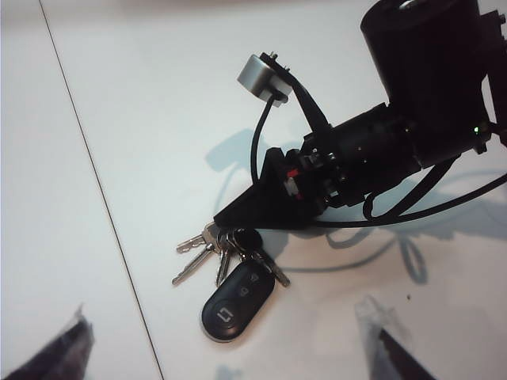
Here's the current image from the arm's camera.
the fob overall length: 3 inches
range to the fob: 11 inches
